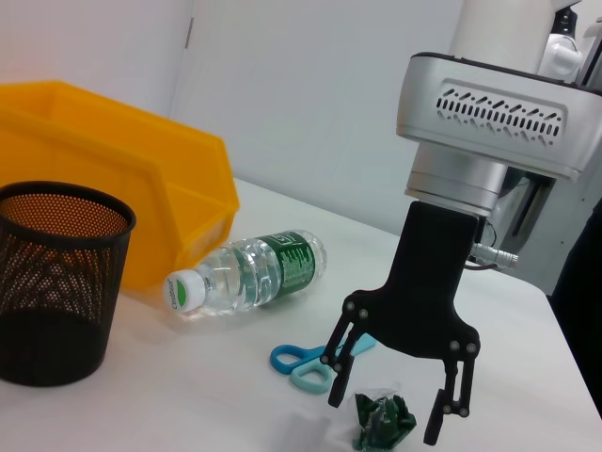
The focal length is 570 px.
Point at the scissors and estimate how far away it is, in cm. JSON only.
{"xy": [309, 363], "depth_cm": 44.7}
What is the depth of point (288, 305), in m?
0.539
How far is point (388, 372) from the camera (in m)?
0.483
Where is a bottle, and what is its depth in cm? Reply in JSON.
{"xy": [246, 273], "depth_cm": 47.6}
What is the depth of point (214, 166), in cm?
55.3
